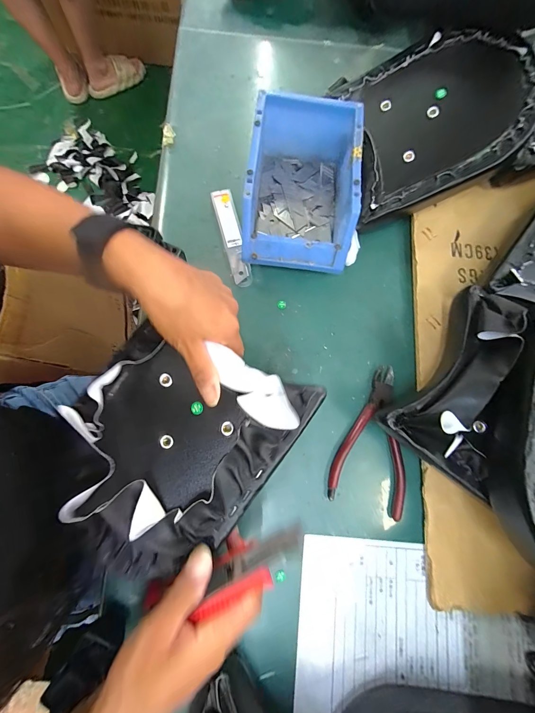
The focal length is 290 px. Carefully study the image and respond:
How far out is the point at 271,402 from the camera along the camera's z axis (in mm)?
246

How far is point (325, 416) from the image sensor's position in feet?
1.061

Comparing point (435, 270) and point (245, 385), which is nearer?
point (245, 385)

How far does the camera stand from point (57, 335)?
63.1 cm

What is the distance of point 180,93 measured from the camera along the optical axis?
40.1cm

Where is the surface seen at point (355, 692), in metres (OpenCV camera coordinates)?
(0.082, 0.312, 0.270)

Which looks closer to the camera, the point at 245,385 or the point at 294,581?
the point at 245,385

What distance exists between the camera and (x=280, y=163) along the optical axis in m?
0.382

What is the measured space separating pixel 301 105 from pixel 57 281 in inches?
23.52

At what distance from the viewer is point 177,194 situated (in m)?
0.379

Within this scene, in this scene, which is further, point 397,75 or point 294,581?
point 397,75

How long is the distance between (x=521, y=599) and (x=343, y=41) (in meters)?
0.730

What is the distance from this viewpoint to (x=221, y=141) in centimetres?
39.4

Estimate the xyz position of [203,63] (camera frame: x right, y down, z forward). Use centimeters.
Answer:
(-8.9, -41.0, 40.5)

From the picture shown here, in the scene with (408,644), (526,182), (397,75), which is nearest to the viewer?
(408,644)

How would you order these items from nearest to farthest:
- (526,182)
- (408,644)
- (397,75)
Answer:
(408,644) → (397,75) → (526,182)

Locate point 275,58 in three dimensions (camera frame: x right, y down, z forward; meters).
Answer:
(0.011, -0.435, 0.424)

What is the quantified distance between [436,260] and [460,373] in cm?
16.3

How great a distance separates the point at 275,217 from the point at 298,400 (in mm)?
238

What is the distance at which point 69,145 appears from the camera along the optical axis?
1153mm

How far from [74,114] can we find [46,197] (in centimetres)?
151.1

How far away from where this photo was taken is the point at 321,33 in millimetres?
430

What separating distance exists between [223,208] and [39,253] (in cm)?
20.3
